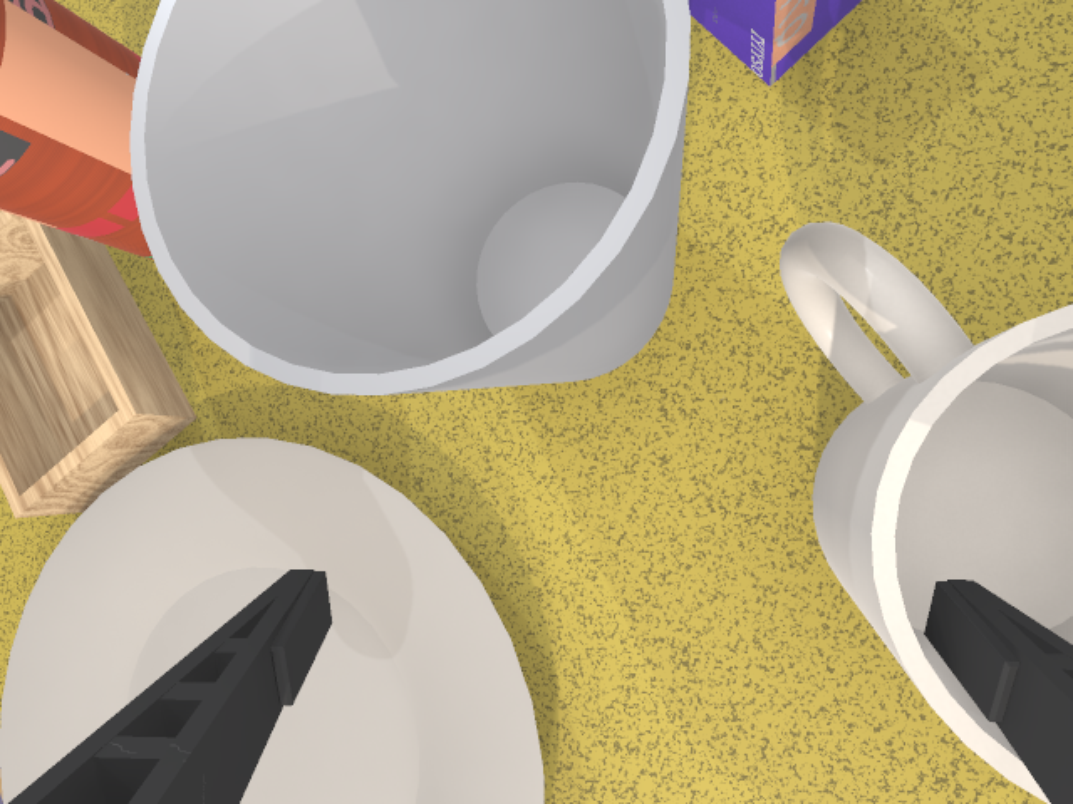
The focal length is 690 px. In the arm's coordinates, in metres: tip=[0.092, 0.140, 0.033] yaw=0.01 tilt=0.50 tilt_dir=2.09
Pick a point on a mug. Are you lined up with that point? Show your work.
Mug: pixel (963, 473)
Going straight down, the gripper lands at: (680, 533)
Gap right in the image ≈ 0.069 m
Gap up in the image ≈ 0.018 m
Image right, in the arm's axes = (cos(yaw), sin(yaw)) = (cos(0.01), sin(0.01)) = (1.000, 0.010)
Image up, in the arm's axes = (-sin(yaw), cos(yaw)) = (-0.010, 1.000)
Move = gap right × image right + gap up × image up = 0.069 × (1.000, 0.010) + 0.018 × (-0.010, 1.000) = (0.069, 0.019) m
Target = tip + move = (0.092, 0.140) + (0.069, 0.019) = (0.161, 0.159) m
Distance to move = √(0.069² + 0.019²) = 0.072 m
Lined up (within 0.02 m)? 0.072 ≥ 0.02, so no
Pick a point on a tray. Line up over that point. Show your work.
Tray: pixel (66, 376)
Going straight down, the gripper lands at: (680, 533)
Gap right in the image ≈ -0.227 m
Gap up in the image ≈ 0.050 m
Image right, in the arm's axes = (cos(yaw), sin(yaw)) = (cos(0.01), sin(0.01)) = (1.000, 0.010)
Image up, in the arm's axes = (-sin(yaw), cos(yaw)) = (-0.010, 1.000)
Move = gap right × image right + gap up × image up = -0.227 × (1.000, 0.010) + 0.050 × (-0.010, 1.000) = (-0.228, 0.048) m
Target = tip + move = (0.092, 0.140) + (-0.228, 0.048) = (-0.136, 0.188) m
Distance to move = √((-0.228)² + 0.048²) = 0.233 m
Lined up already (within 0.02 m)? 0.233 ≥ 0.02, so no
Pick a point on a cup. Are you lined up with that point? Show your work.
Cup: pixel (414, 185)
Going straight down, the gripper lands at: (680, 533)
Gap right in the image ≈ -0.062 m
Gap up in the image ≈ 0.091 m
Image right, in the arm's axes = (cos(yaw), sin(yaw)) = (cos(0.01), sin(0.01)) = (1.000, 0.010)
Image up, in the arm's axes = (-sin(yaw), cos(yaw)) = (-0.010, 1.000)
Move = gap right × image right + gap up × image up = -0.062 × (1.000, 0.010) + 0.091 × (-0.010, 1.000) = (-0.063, 0.090) m
Target = tip + move = (0.092, 0.140) + (-0.063, 0.090) = (0.029, 0.230) m
Distance to move = √((-0.063)² + 0.090²) = 0.110 m
Lined up (within 0.02 m)? 0.110 ≥ 0.02, so no
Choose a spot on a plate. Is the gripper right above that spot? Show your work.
Plate: pixel (215, 545)
Going straight down, the gripper lands at: (680, 533)
Gap right in the image ≈ -0.151 m
Gap up in the image ≈ -0.008 m
Image right, in the arm's axes = (cos(yaw), sin(yaw)) = (cos(0.01), sin(0.01)) = (1.000, 0.010)
Image up, in the arm's axes = (-sin(yaw), cos(yaw)) = (-0.010, 1.000)
Move = gap right × image right + gap up × image up = -0.151 × (1.000, 0.010) + (-0.008) × (-0.010, 1.000) = (-0.151, -0.010) m
Target = tip + move = (0.092, 0.140) + (-0.151, -0.010) = (-0.059, 0.130) m
Distance to move = √((-0.151)² + (-0.010)²) = 0.151 m
Lined up (within 0.02 m)? 0.151 ≥ 0.02, so no
